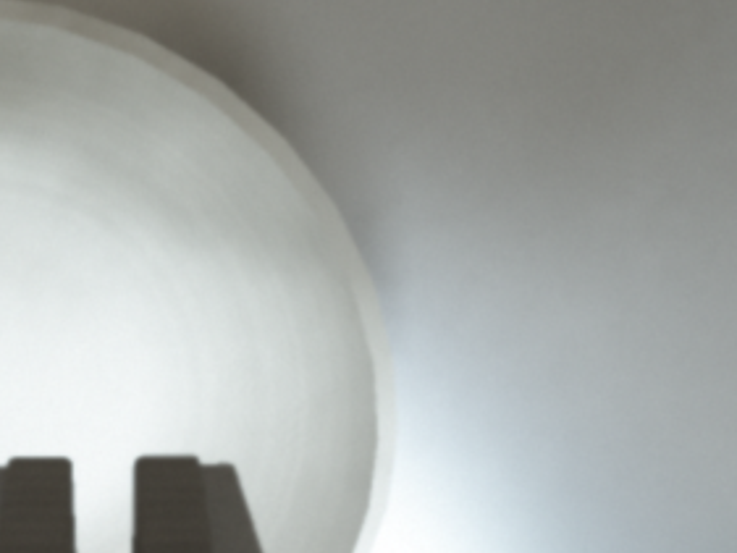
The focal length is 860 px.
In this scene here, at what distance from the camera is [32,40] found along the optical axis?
0.109 metres

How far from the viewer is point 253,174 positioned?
12.2cm

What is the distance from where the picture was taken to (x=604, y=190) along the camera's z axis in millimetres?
167

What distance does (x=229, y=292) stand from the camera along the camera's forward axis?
5.56 inches

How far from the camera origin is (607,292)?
0.171m

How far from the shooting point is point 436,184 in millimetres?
159

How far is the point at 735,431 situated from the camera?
7.31 inches
